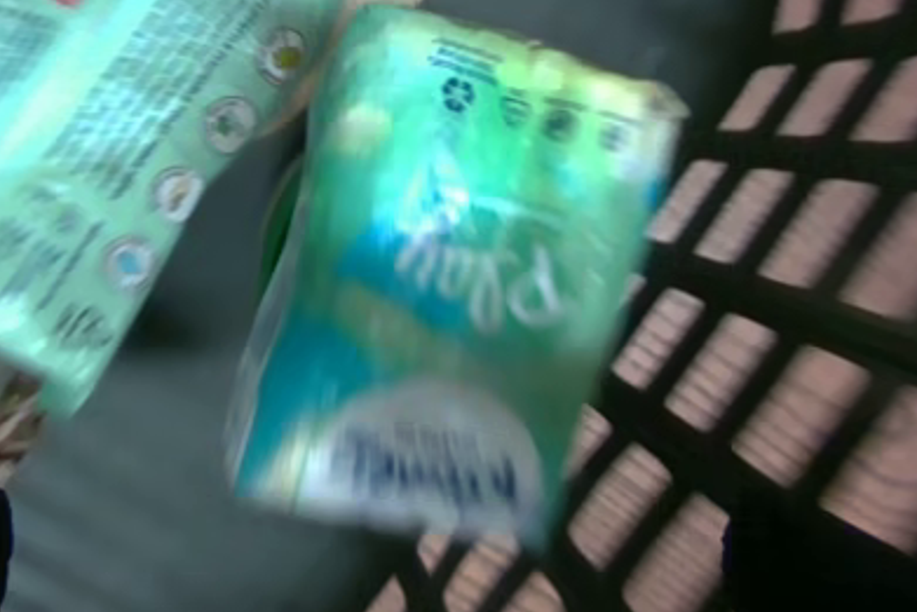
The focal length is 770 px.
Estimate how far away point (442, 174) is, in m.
0.106
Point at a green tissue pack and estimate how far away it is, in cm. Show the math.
Location: (442, 268)
Endpoints: (383, 526), (519, 38)
Apparent span = sqrt((519 - 383)**2 + (526 - 38)**2) = 507 px
Physical span ~ 7.4 cm
Distance = focal length * physical span / apparent span = 770 * 7.4 / 507 = 11.2 cm
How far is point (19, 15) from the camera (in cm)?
14.8
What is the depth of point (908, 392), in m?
0.125
